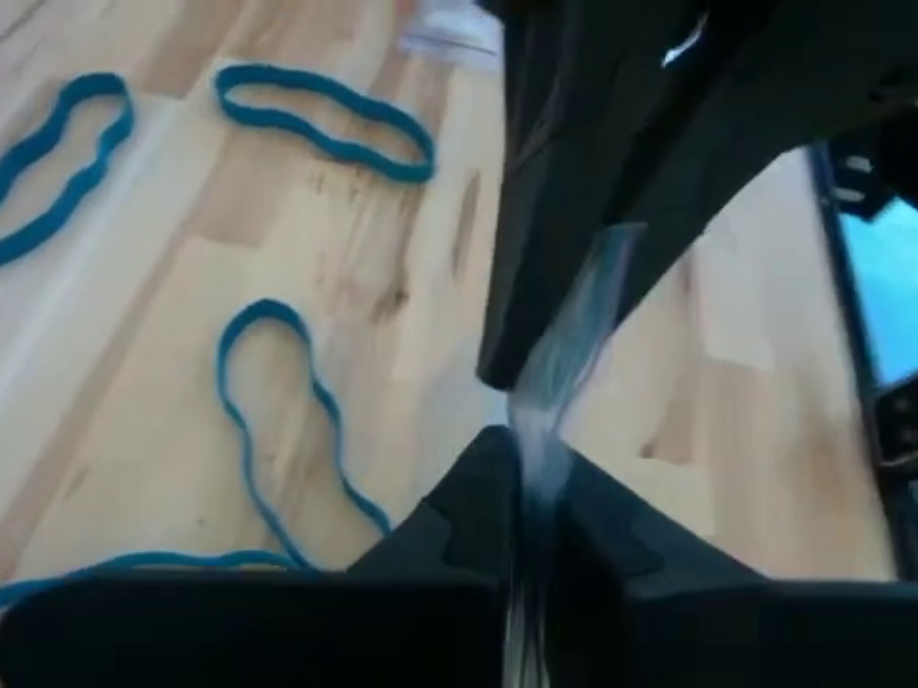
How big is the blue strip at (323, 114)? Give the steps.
Real span ≈ 15.6 cm
Edge pixels: (217, 75), (434, 156)
Span in the image = √((434 − 217)² + (156 − 75)²) = 232 px
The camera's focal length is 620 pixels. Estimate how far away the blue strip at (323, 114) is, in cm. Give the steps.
Distance from the camera = focal length × real span ÷ span in the image = 620 × 15.6 ÷ 232 = 41.7 cm
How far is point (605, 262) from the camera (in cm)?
9.4
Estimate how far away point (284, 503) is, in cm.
28.6
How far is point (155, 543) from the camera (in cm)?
26.9
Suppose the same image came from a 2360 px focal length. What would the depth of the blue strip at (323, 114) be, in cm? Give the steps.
Distance from the camera = focal length × real span ÷ span in the image = 2360 × 15.6 ÷ 232 = 158.7 cm
